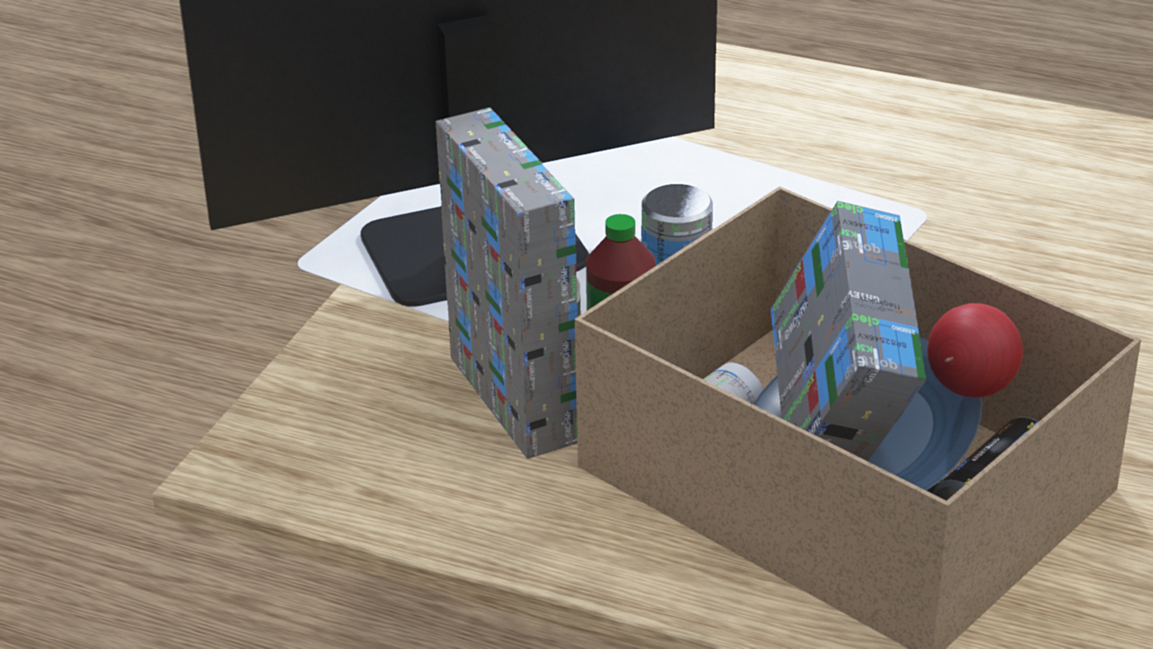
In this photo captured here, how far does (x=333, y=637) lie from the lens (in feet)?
10.430

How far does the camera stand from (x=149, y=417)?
11.879ft

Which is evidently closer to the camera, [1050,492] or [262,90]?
[1050,492]

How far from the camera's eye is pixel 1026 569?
6.310 ft

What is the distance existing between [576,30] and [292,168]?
325 mm

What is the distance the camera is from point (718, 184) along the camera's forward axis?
247.4 cm

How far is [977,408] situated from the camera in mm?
1946

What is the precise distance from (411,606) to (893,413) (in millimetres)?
1489

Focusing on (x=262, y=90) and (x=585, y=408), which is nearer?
(x=585, y=408)

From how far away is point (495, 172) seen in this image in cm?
197.2

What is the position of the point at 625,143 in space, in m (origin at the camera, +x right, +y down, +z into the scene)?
(0.053, -0.195, 2.361)

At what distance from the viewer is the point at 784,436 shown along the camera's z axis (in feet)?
6.034

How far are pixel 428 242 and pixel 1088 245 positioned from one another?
0.712 metres

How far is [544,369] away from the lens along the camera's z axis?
202.3cm

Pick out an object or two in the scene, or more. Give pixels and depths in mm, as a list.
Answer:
- box (510, 279): 1979 mm

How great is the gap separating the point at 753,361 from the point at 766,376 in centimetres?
2.7

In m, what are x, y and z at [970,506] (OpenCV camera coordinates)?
(0.320, 0.148, 1.777)

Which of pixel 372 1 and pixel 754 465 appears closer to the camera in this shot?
pixel 754 465
